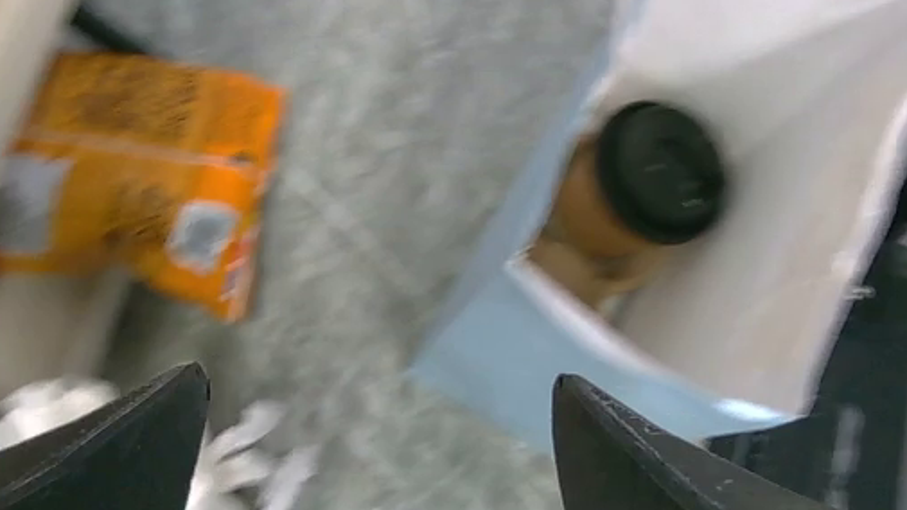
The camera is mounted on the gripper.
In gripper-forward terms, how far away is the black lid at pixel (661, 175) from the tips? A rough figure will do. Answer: About 0.23 m.
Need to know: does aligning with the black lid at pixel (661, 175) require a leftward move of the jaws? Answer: No.
